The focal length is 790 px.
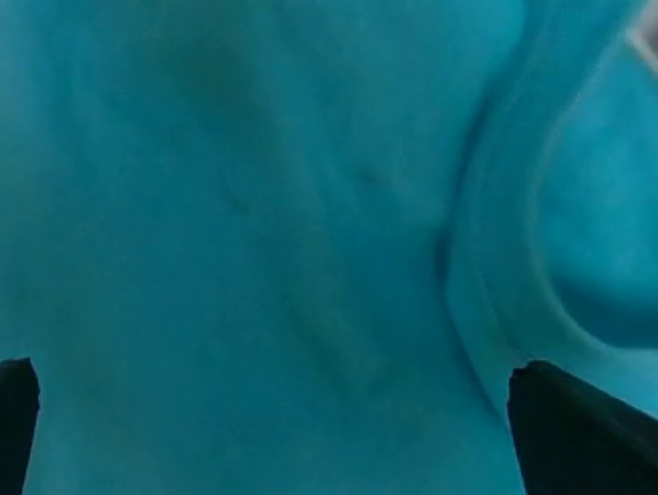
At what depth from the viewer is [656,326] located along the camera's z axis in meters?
0.174

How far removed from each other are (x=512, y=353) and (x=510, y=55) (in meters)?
0.061

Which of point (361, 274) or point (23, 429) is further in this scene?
point (361, 274)

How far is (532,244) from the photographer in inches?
6.05

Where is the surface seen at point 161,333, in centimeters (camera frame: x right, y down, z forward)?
(-3.7, 1.9, 17.3)

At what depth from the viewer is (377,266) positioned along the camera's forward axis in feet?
0.574

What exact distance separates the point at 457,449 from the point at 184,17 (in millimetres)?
112

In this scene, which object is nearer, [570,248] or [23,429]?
[23,429]

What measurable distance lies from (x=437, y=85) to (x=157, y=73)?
0.194 feet

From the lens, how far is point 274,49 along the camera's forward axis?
164mm

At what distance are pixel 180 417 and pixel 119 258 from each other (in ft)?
0.123

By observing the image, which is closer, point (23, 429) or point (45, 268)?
point (23, 429)

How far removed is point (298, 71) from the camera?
165 mm

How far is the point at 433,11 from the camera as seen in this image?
0.530ft

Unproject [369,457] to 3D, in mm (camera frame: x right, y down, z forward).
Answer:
(9, 47, 176)

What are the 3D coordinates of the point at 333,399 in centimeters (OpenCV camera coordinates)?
(0.1, 3.4, 17.6)

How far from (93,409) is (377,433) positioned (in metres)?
0.063

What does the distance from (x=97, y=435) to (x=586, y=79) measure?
0.413 ft

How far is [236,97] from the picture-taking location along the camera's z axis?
0.167 meters

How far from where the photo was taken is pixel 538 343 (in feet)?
0.520

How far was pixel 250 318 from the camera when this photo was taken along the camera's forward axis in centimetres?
17.4
